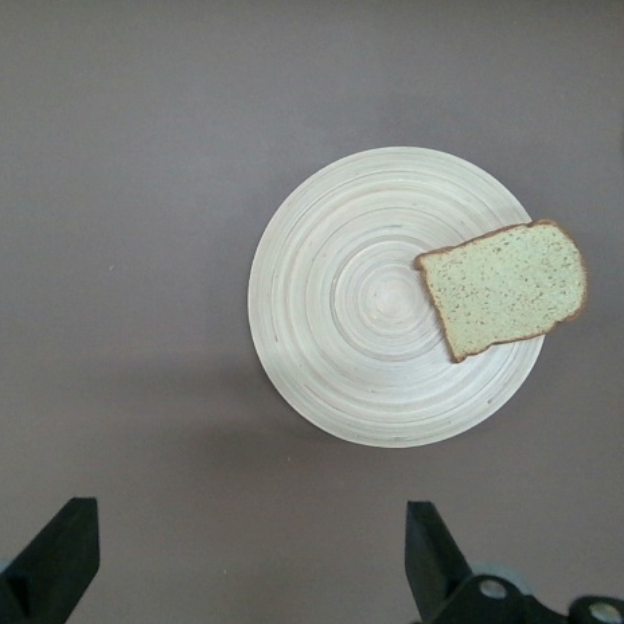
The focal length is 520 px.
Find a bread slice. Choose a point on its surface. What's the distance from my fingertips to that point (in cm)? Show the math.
Where the fingertips would meet: pixel (255, 510), depth ~ 16.4 cm
Bread slice: pixel (509, 284), depth ~ 50.0 cm
Forward = object depth - fingertip depth = 50.0 - 16.4 = 33.6 cm
Right of the fingertips ~ 22.3 cm
Down from the fingertips ~ -9.1 cm
Total distance = sqrt(forward**2 + right**2 + down**2) = sqrt(33.6**2 + 22.3**2 + (-9.1)**2) = 41.3 cm
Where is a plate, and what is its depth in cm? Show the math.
Position in the image: (351, 344)
Opposite edges: (377, 150), (407, 445)
Apparent span = sqrt((407 - 377)**2 + (445 - 150)**2) = 297 px
Actual span ~ 29.9 cm
Depth = focal length * actual span / apparent span = 520 * 29.9 / 297 = 52.4 cm
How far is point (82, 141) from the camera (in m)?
0.526
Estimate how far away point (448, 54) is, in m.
0.521
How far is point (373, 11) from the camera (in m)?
0.515
